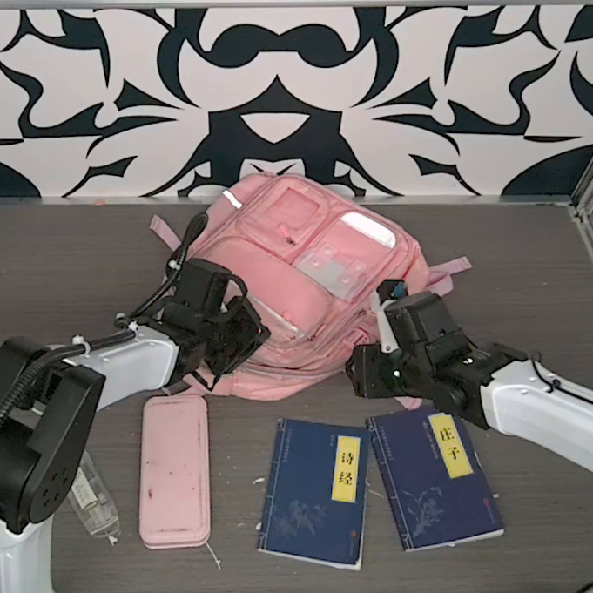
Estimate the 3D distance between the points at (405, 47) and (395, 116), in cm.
12.4
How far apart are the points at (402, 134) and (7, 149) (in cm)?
71.6
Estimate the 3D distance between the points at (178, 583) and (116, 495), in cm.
13.9
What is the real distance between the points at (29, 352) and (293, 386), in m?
0.49
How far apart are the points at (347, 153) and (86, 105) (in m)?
0.48
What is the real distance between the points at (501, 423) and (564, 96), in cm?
72.7
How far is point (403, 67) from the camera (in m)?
1.08
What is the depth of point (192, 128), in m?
1.16
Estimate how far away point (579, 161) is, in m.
1.23
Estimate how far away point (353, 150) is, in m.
1.21
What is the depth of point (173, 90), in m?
1.11
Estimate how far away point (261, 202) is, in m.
1.18
